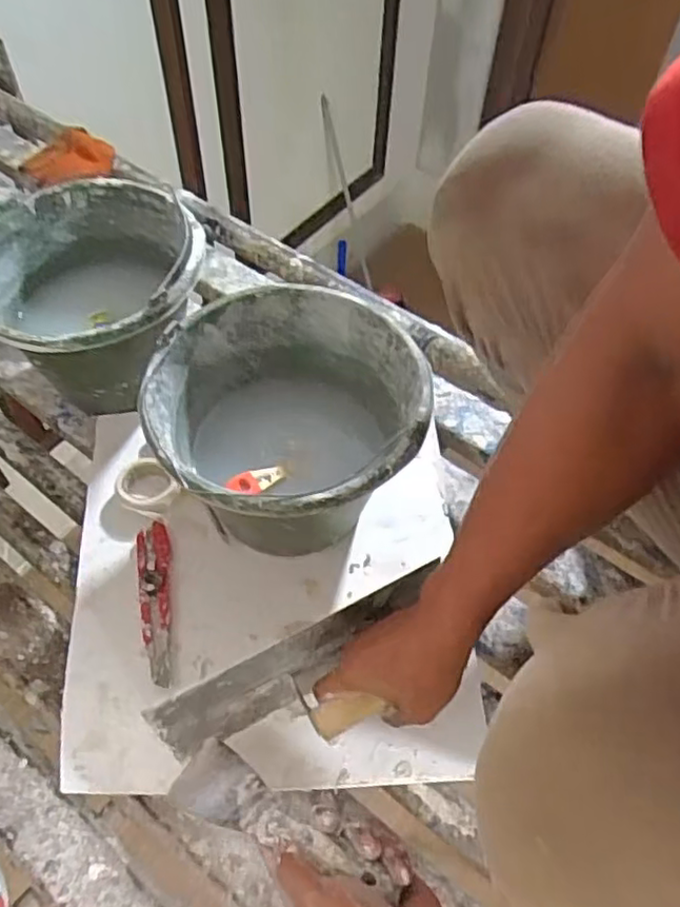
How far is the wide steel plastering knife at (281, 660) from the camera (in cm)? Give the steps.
Edge pixels: (144, 717), (438, 562)
True size parallel to the image plane ≈ 26.8 cm
Apparent size = √((438 − 144)² + (717 − 562)²) = 332 px
Focal length ≈ 680 px
Depth = focal length × true size ÷ apparent size = 680 × 26.8 ÷ 332 = 54.9 cm
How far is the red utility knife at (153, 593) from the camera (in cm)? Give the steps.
Edge pixels: (155, 519), (155, 686)
True size parallel to the image plane ≈ 16.7 cm
Apparent size = 686 − 519 = 167 px
Depth = focal length × true size ÷ apparent size = 680 × 16.7 ÷ 167 = 68.0 cm
